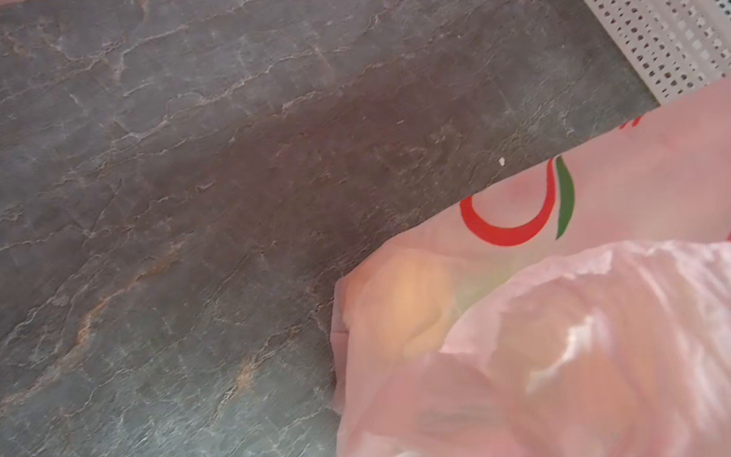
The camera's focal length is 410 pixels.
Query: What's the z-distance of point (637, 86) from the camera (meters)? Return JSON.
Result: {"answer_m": 0.416}
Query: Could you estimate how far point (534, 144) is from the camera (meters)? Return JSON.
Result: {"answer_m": 0.380}
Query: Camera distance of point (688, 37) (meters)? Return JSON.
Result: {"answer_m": 0.341}
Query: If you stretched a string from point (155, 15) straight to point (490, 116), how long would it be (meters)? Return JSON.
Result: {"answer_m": 0.309}
